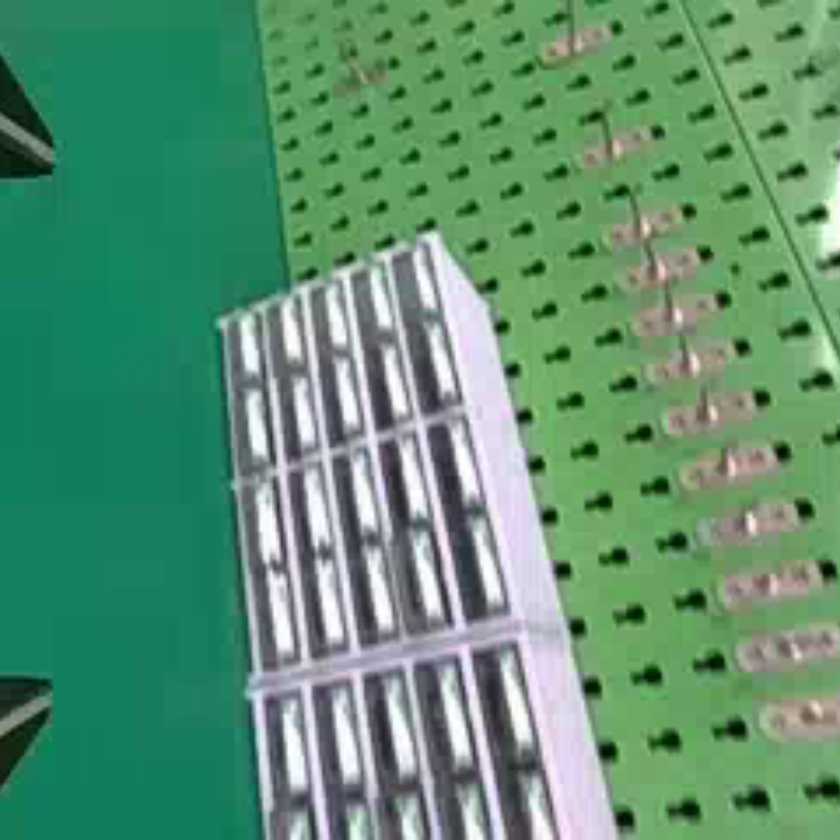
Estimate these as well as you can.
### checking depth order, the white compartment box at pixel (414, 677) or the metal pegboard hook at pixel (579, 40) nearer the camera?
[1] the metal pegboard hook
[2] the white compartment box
[2]

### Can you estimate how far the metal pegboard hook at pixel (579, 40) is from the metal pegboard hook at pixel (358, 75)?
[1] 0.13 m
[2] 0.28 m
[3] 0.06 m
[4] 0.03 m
[2]

